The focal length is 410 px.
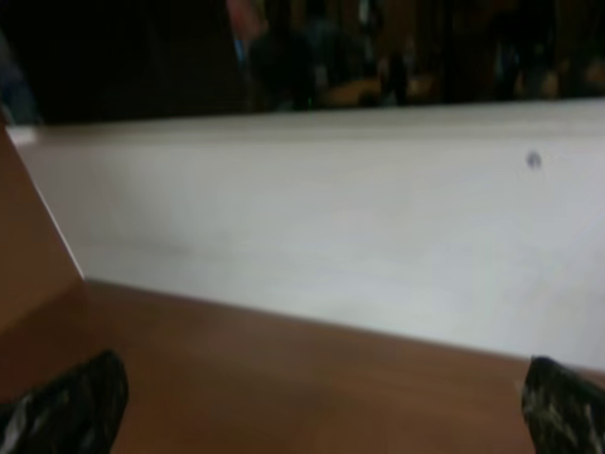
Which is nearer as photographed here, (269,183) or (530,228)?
(530,228)

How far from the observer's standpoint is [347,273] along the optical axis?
2.364ft

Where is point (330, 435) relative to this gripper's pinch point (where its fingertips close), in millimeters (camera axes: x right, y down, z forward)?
(35, 263, 486)

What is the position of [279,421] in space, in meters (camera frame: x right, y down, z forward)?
(-0.034, 0.293, 0.618)

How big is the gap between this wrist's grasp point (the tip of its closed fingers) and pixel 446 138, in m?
0.51

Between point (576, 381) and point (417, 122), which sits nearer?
point (576, 381)

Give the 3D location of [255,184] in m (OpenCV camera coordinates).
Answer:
(-0.081, -0.073, 0.717)

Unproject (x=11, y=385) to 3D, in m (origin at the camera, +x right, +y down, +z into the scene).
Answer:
(-0.539, 0.294, 0.790)

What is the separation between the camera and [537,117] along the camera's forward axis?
497mm

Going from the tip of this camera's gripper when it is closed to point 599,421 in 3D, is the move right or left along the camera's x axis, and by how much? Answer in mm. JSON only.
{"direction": "right", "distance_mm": 45}

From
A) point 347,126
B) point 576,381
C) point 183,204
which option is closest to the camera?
point 576,381

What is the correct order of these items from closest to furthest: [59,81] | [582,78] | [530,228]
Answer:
[582,78] → [530,228] → [59,81]

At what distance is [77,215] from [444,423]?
2.976 ft

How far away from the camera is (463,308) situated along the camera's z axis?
2.127ft

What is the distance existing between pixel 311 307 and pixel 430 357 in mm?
241

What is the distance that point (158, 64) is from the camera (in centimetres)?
77.4

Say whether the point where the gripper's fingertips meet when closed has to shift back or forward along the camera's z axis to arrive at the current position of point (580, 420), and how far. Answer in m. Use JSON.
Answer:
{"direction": "back", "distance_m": 0.024}

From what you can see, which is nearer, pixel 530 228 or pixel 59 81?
pixel 530 228

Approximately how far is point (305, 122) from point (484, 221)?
312 mm

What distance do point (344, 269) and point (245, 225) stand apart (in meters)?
0.20

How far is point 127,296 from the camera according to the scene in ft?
3.29

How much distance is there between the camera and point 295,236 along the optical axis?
734mm

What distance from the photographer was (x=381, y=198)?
0.62 m

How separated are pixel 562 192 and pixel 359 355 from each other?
41.1cm

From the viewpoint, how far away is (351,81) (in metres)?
0.62

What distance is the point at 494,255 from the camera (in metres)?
0.58

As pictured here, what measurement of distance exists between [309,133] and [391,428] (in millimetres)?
451
